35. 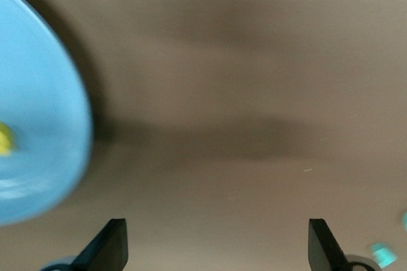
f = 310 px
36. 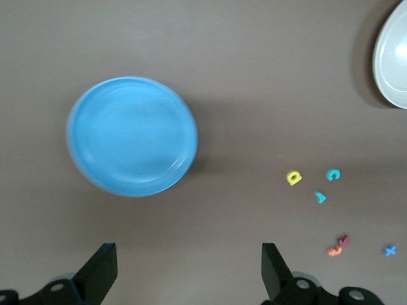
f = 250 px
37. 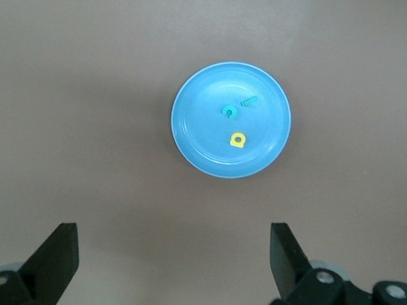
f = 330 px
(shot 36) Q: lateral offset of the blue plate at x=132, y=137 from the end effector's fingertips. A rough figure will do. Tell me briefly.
112 mm left, approximately.
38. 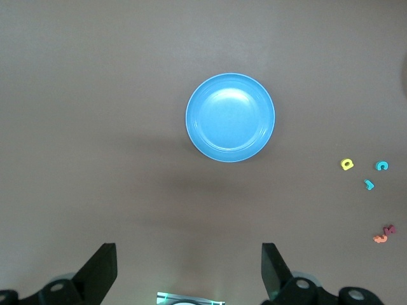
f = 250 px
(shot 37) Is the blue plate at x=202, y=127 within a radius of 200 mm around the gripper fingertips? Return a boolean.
false
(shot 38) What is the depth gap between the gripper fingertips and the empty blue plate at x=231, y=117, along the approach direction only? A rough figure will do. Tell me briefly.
About 410 mm.
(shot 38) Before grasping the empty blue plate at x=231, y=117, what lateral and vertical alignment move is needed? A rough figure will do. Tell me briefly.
I'd say 68 mm right and 112 mm up.
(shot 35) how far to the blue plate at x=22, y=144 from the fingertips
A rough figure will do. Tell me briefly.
165 mm away.
